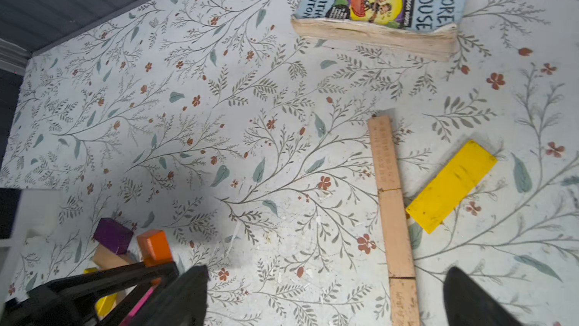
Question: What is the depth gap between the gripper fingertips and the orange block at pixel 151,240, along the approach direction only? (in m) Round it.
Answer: approx. 0.10 m

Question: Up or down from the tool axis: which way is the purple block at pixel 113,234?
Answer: down

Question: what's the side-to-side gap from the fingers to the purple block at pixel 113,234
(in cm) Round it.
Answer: 31 cm left

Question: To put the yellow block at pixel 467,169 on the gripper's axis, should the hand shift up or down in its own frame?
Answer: down

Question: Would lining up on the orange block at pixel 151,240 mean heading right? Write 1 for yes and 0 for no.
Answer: 0

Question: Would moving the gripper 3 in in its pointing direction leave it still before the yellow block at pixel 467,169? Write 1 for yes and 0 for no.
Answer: 1

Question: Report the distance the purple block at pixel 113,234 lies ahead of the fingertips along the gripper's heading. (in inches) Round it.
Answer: approx. 8 in

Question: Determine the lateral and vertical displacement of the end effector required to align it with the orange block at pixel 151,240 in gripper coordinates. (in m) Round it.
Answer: 0.16 m left and 0.09 m down

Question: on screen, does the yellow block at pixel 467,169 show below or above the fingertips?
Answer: above

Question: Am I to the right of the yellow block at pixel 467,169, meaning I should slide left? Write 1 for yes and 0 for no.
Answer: 0

